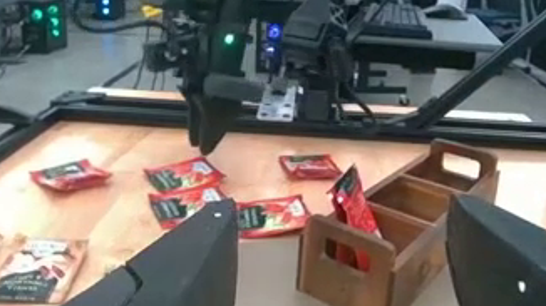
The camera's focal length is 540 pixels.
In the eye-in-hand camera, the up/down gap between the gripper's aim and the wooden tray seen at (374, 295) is 19.6 cm down.
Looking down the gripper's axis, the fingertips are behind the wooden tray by 22.2 cm.
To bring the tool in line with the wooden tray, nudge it right.
